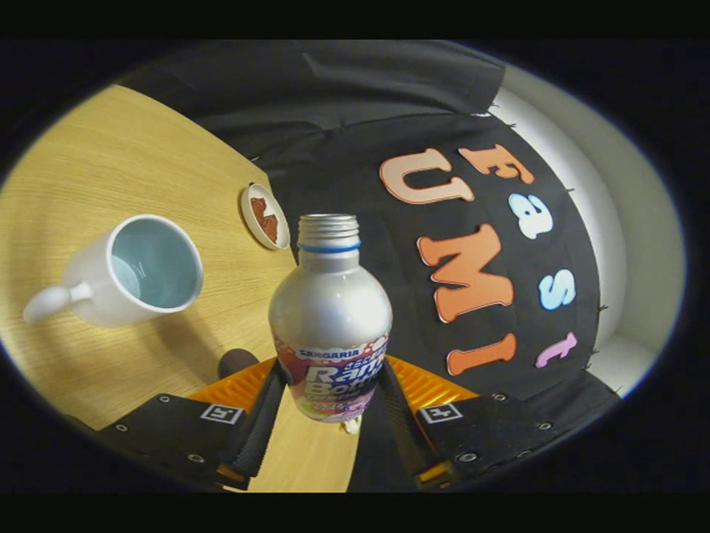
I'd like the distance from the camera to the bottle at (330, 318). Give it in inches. 4.0
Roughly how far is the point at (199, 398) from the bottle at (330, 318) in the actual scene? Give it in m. 0.079
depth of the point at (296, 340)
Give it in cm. 10.3
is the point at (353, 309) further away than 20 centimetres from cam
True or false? false
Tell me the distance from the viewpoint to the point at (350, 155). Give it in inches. 29.7
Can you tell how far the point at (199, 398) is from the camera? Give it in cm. 7.6
